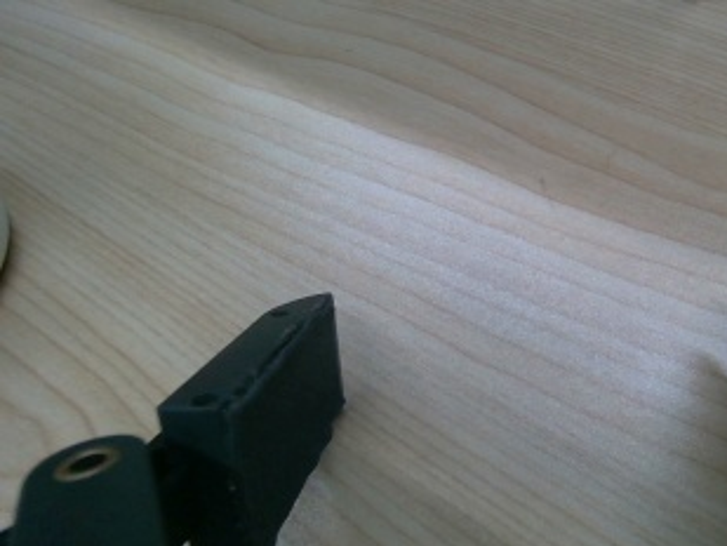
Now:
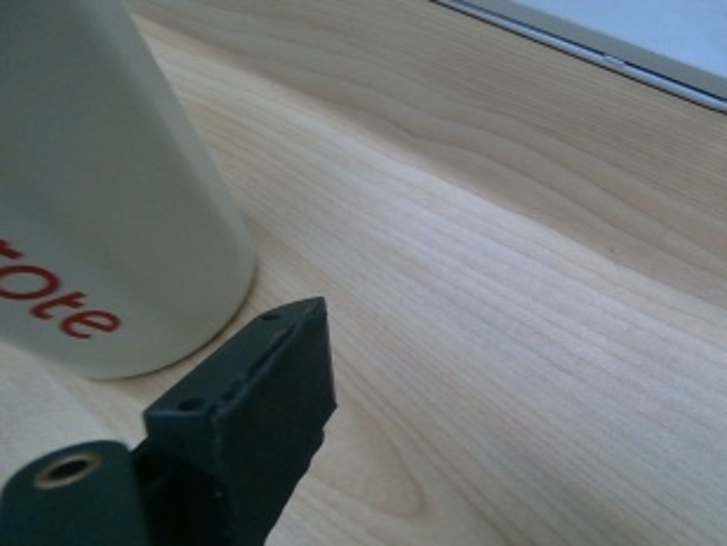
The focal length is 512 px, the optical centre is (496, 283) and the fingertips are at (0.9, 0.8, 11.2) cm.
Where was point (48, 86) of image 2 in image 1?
out of view
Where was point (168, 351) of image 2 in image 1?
out of view
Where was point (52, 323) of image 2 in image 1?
out of view
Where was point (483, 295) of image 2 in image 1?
[359, 260]
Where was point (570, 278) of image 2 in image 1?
[485, 226]
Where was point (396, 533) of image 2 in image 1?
out of view
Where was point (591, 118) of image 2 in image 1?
[509, 13]
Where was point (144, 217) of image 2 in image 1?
out of view
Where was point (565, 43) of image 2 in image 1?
out of view
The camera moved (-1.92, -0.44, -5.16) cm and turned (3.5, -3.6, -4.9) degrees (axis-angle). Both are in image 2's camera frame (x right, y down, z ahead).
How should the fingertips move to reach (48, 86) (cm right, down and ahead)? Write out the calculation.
Match in image 1: out of view, so can't triangulate
Depth by eye: about 9.3 cm
Right of the camera = (x - centre x) * depth / focal length = (48 - 496) * 9.3 / 512 = -8.1 cm
Down from the camera = (y - centre y) * depth / focal length = (86 - 283) * 9.3 / 512 = -3.6 cm
From the fingertips = (right, down, depth) - fingertips = (-8.1, -3.6, 9.3) - (0.9, 0.8, 11.2) = (-9.0, -4.4, -1.9) cm
Would the fingertips close on that exact spot? no
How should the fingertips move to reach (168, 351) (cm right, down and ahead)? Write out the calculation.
Match in image 1: out of view, so can't triangulate
Depth by eye: about 14.9 cm
Right of the camera = (x - centre x) * depth / focal length = (168 - 496) * 14.9 / 512 = -9.5 cm
Down from the camera = (y - centre y) * depth / focal length = (351 - 283) * 14.9 / 512 = 2.0 cm
From the fingertips = (right, down, depth) - fingertips = (-9.5, 2.0, 14.9) - (0.9, 0.8, 11.2) = (-10.4, 1.2, 3.7) cm
Would the fingertips close on that exact spot? no
